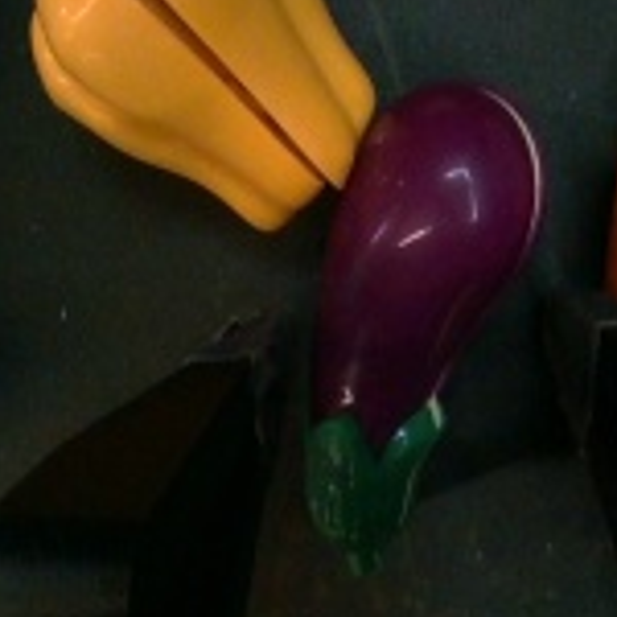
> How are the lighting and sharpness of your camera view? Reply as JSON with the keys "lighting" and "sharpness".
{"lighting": "dim, with bright reflections on glossy surfaces", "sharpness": "slightly blurry"}
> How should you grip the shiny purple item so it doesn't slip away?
Close evenly around its middle.
> Need depth of the spot at pixel column 507, row 405 from the camera. Roughly is fine.
about 153 mm
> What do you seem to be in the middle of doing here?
I seem to be lining up my open gripper to pick up a toy eggplant.
> How far is the yellow pepper at pixel column 199, row 18 from me, looking through this camera? Roughly is fine.
about 109 mm
